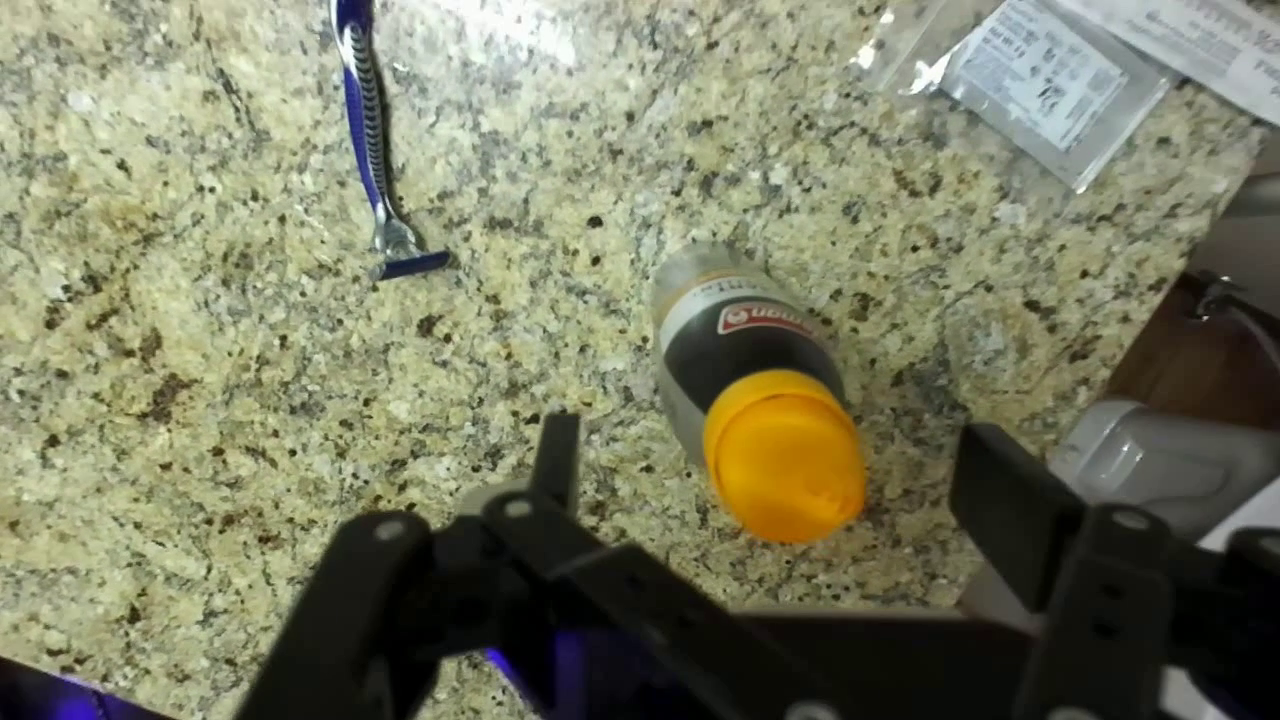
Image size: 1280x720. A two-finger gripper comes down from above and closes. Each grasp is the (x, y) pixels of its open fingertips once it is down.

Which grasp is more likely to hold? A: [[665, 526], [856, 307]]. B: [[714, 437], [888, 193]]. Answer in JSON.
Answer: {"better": "A", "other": "finger_hits_object"}

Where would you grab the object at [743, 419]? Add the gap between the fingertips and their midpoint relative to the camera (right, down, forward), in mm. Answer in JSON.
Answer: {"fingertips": [[662, 455], [863, 364]], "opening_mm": 62, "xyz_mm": [34, 13, 206]}

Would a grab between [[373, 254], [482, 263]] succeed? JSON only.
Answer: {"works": false, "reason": "slips"}

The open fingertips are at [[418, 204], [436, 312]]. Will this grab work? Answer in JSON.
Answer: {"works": true}

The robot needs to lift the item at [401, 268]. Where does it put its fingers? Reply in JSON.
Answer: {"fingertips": [[382, 207], [447, 313]]}

